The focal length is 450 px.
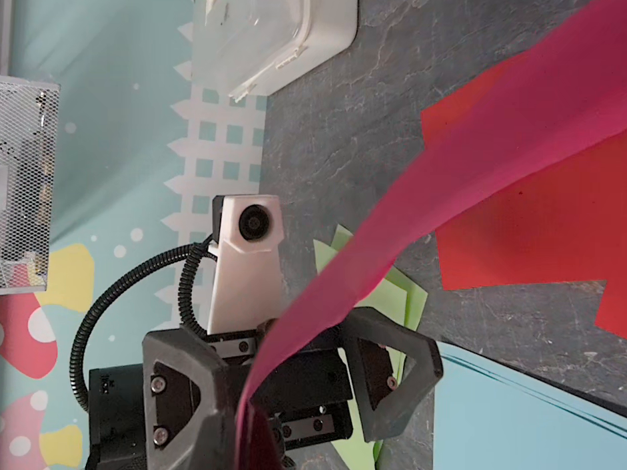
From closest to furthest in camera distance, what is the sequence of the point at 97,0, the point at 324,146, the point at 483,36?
the point at 483,36 < the point at 324,146 < the point at 97,0

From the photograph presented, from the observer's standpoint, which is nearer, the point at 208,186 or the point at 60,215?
the point at 60,215

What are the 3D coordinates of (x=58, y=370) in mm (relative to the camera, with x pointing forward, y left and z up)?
(684, 418, -208)

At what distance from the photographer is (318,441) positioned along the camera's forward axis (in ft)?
0.85

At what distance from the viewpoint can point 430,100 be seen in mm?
417

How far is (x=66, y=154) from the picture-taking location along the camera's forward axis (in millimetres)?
632

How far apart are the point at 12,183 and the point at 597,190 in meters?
0.56

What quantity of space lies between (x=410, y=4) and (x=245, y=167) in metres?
0.42

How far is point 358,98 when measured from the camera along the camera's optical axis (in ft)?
1.68

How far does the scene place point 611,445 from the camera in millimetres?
296

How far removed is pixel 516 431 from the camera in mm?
347

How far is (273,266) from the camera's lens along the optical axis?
0.27 meters

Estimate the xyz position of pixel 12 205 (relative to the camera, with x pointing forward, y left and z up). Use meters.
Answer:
(0.484, 0.365, 0.033)

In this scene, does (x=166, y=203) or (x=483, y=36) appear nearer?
(x=483, y=36)

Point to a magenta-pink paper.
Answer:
[498, 134]

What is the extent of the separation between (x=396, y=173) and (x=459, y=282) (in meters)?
0.12

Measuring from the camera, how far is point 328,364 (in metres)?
0.28

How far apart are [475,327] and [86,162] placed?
57.6cm
